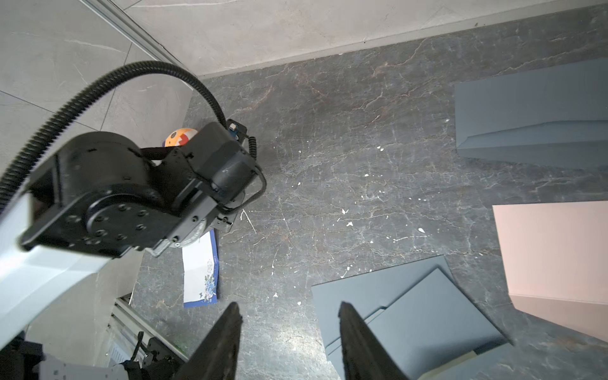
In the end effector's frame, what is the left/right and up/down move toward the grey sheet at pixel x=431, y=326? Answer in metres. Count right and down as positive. 0.197, 0.209
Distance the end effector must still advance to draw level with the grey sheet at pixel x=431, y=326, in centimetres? 12.9
